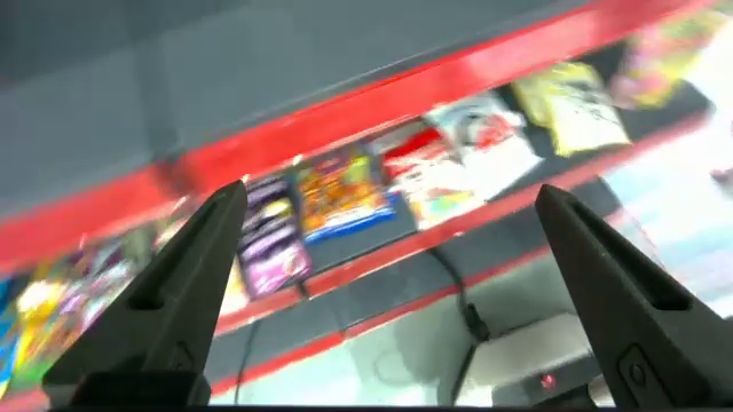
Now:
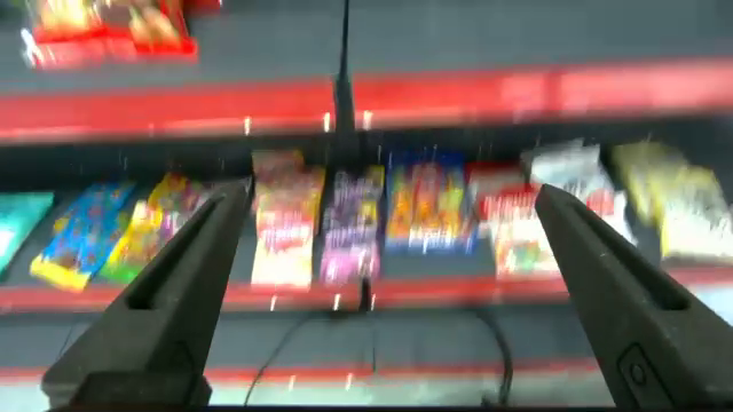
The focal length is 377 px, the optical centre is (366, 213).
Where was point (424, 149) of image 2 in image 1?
hidden
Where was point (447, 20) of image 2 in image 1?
[265, 30]
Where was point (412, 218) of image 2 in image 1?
[323, 204]
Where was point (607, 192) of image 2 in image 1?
[504, 116]
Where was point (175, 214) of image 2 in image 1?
[77, 285]
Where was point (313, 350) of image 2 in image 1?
[282, 338]
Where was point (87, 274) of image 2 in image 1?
[4, 383]
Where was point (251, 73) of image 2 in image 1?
[50, 187]
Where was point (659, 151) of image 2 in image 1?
hidden
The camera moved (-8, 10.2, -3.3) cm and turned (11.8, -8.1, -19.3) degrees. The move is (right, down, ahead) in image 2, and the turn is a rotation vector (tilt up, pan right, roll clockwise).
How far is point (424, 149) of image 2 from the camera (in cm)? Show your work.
Same point in image 1: hidden, so can't triangulate
Depth ≈ 80.5 cm
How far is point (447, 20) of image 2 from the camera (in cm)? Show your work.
Same point in image 1: (265, 30)
Lens distortion: small
Without the rotation = (265, 30) rotated by (-11.8, 8.1, 19.3) degrees = (372, 107)
Shift in y = 107 − 20 = 87 px
Pixels from centre = 107 − 213 = -106 px
Depth = (focal length × move down − pixels from centre × move ahead) ÷ shift = (377 × 10.2 − (-106) × (-3.3)) ÷ 87 = (3845.4 − 349.8) ÷ 87 = 3495.6 ÷ 87 = 40.2 cm
